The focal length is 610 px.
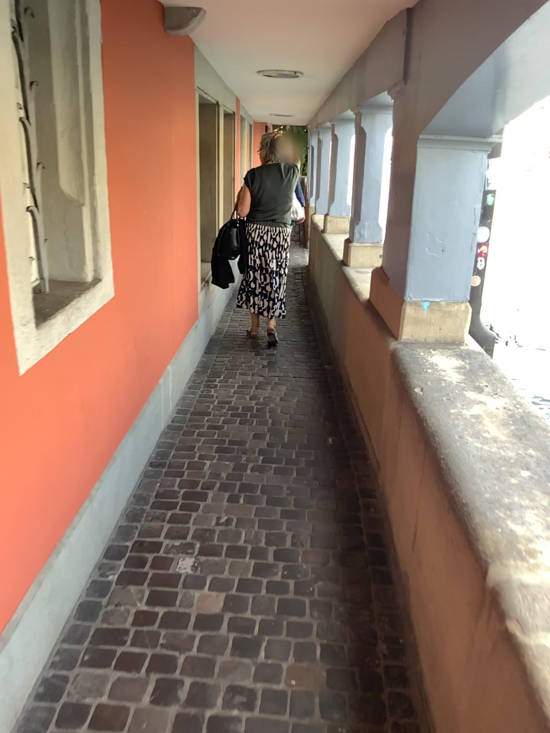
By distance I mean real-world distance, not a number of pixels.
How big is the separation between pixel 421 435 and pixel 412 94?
54.7 inches

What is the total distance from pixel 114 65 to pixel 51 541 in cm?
175

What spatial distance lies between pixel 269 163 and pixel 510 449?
3502mm

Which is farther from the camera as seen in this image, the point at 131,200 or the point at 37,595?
the point at 131,200

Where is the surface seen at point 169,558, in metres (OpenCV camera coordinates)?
(-0.39, 0.75, 2.27)

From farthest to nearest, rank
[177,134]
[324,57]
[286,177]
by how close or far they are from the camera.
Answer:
[286,177] > [324,57] > [177,134]

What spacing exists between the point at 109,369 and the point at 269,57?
2819 mm

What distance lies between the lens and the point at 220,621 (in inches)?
77.6

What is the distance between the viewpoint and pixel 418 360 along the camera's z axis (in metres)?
2.43

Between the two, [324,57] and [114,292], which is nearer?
[114,292]

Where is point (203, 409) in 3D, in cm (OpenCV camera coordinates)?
(-42, 30, 362)

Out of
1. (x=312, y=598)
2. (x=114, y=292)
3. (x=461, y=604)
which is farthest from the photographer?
(x=114, y=292)

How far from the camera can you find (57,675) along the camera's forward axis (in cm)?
175

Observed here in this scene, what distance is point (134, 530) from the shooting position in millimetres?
2432

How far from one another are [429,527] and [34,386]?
1.19m

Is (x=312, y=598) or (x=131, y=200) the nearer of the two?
(x=312, y=598)

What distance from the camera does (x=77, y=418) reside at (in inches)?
78.5

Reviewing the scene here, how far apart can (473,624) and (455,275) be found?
1714 millimetres

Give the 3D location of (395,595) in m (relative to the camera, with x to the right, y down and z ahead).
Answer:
(0.41, 0.81, 2.07)

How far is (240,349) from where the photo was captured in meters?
4.73

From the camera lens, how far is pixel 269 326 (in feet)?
15.9

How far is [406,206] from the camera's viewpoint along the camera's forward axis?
2.55m

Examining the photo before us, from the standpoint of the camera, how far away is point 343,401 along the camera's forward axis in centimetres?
378
